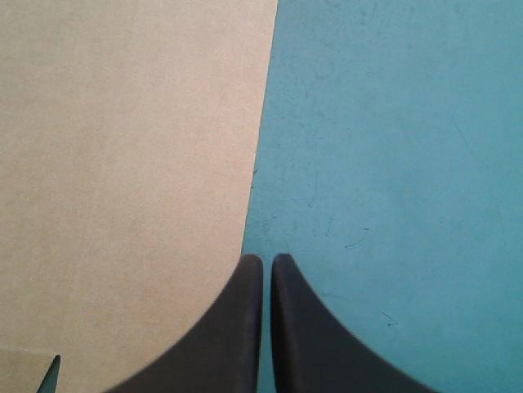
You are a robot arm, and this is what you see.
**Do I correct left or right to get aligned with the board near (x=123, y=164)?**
Left.

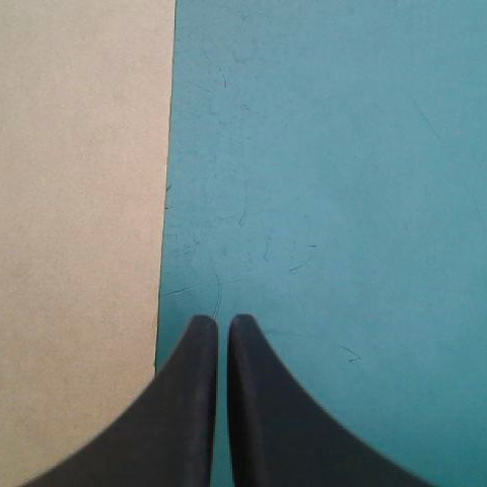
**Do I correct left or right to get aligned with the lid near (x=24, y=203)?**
Left.

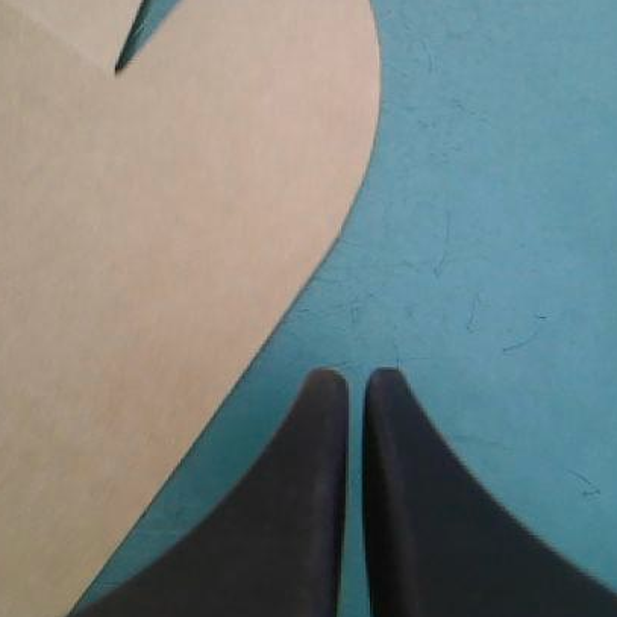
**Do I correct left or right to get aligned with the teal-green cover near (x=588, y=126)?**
Right.

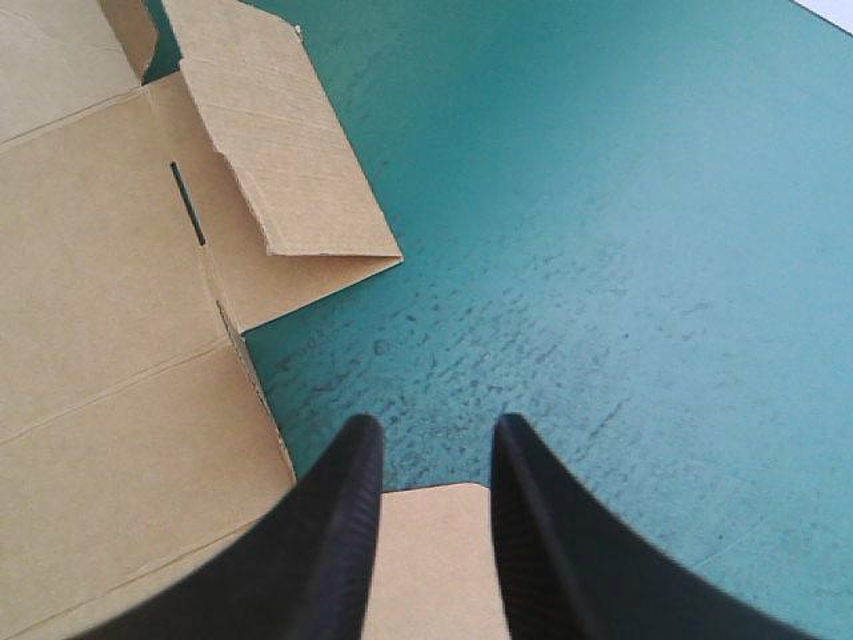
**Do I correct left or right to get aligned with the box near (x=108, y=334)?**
Left.

